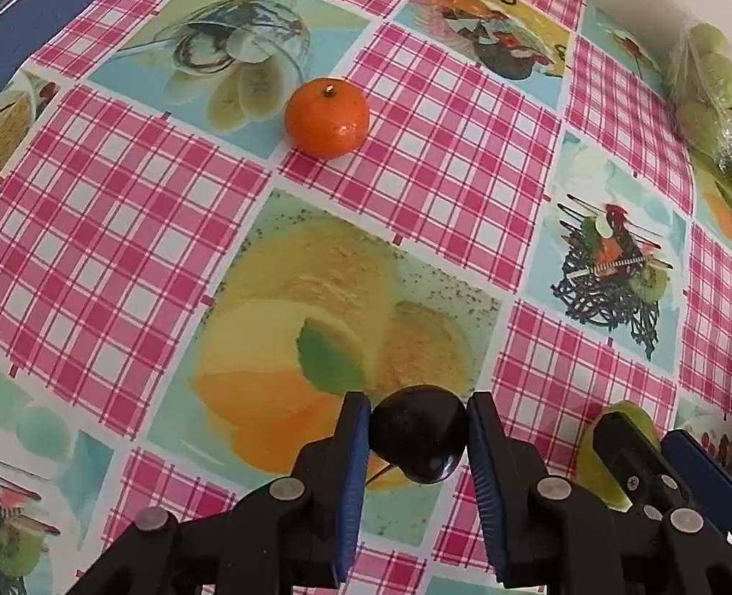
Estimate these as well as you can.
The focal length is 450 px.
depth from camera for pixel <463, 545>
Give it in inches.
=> 6.4 inches.
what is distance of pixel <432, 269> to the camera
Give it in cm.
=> 19.2 centimeters.
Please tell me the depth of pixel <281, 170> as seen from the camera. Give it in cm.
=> 18.7 centimeters.
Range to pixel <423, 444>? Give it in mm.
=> 111 millimeters.
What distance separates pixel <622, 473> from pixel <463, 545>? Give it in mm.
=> 72 millimeters.
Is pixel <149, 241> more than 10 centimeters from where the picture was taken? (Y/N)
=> Y.
